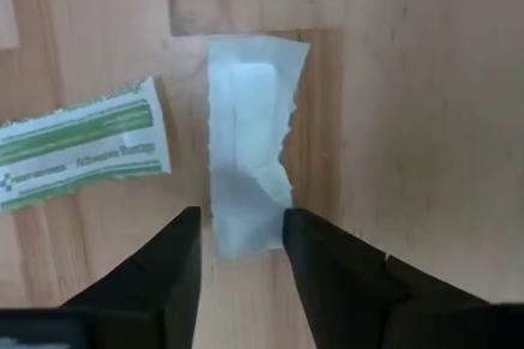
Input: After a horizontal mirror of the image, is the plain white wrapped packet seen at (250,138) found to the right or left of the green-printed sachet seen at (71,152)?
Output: left
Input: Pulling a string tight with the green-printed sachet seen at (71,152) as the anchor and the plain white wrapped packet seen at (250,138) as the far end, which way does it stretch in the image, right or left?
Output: right
